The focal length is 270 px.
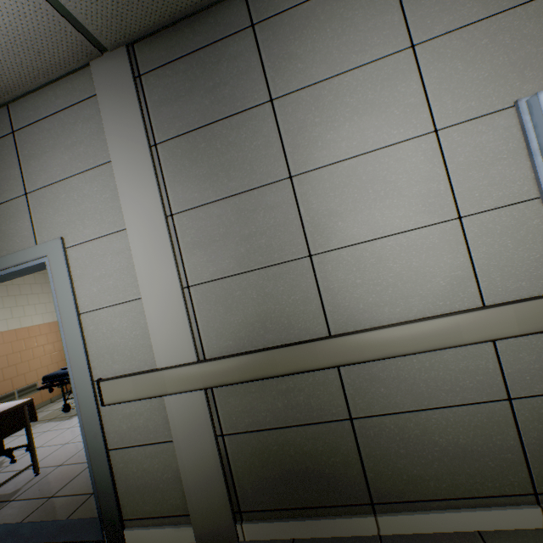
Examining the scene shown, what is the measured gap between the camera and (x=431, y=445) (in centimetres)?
149

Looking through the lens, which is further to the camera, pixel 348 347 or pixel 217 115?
pixel 217 115

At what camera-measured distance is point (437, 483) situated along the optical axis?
4.87ft

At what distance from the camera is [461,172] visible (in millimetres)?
1445

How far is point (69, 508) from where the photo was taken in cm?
240

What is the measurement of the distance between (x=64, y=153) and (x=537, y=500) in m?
3.55

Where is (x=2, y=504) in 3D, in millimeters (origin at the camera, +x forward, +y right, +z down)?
(2711, -2690, 2325)

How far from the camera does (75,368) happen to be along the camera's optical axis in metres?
1.93

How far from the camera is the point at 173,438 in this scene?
5.81ft

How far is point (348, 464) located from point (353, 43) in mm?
2424

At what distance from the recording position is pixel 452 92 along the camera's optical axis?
1.45 meters

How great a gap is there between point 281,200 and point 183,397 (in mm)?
1396

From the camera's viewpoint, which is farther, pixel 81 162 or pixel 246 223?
pixel 81 162

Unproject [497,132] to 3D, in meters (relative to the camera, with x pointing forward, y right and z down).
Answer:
(1.41, 1.17, -0.72)

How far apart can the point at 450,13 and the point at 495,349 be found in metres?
1.79

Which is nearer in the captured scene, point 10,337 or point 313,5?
point 313,5

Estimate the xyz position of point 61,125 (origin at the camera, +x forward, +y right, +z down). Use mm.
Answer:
(1969, -1523, -1055)

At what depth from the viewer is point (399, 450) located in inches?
59.9

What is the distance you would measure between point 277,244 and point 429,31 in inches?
55.6

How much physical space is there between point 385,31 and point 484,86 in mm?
614

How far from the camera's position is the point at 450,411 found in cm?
147

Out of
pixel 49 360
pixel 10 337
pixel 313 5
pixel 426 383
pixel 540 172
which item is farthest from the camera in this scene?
pixel 49 360

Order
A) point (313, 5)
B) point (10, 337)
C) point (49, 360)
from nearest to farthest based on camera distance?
point (313, 5) < point (10, 337) < point (49, 360)
